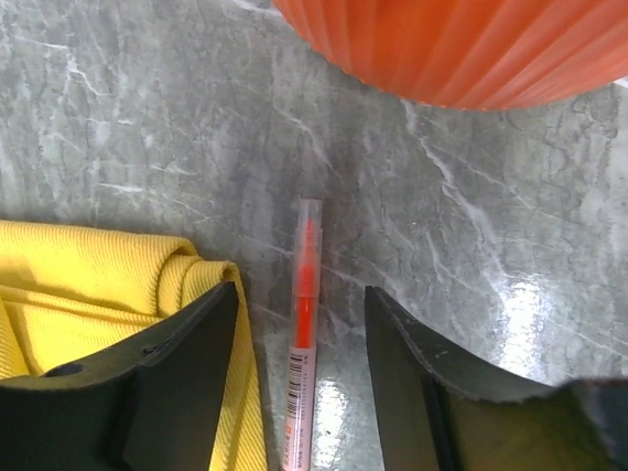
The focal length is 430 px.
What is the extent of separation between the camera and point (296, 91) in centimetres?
15.3

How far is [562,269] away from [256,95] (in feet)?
0.405

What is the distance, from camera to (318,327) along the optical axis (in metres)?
0.160

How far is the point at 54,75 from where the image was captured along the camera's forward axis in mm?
164

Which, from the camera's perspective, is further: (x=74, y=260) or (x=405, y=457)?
(x=74, y=260)

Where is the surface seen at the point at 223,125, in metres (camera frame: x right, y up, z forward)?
(-0.033, 0.040, 0.157)

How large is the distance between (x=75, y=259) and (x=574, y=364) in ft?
0.594

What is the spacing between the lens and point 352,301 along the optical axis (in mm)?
158

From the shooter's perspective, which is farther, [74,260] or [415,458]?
[74,260]

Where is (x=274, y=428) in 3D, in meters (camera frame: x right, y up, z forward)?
(-0.015, -0.075, 0.166)

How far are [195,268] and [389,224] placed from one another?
69mm

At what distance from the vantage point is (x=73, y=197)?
0.168m

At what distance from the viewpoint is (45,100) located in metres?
0.165

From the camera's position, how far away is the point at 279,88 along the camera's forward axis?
154mm

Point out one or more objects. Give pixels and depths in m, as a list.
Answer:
- slim translucent red-orange pen (300,351): 0.153 m

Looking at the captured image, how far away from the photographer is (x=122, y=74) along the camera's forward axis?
0.160 metres

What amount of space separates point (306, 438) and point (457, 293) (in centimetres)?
7.8
